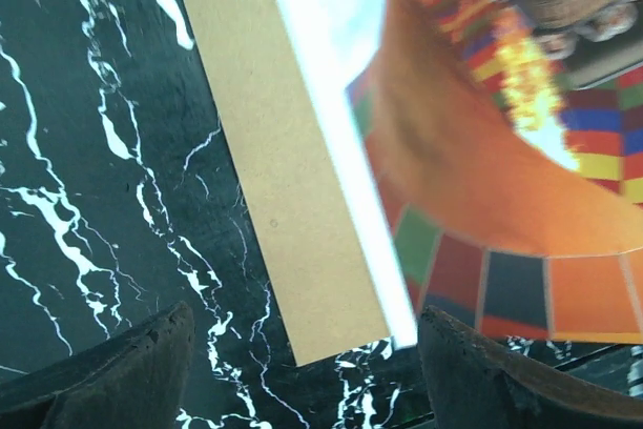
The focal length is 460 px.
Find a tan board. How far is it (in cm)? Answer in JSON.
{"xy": [327, 299], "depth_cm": 32.2}
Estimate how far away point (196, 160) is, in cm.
27.6
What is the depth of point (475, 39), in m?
0.274
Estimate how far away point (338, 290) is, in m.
0.322
